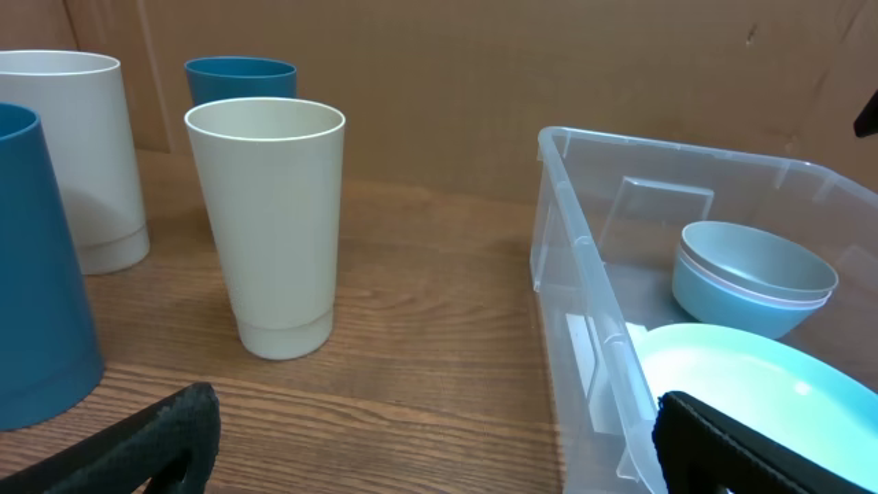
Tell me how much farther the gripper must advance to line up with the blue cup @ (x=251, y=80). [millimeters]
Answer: 298 millimeters
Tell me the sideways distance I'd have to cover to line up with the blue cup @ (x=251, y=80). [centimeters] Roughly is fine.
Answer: Left 15 centimeters
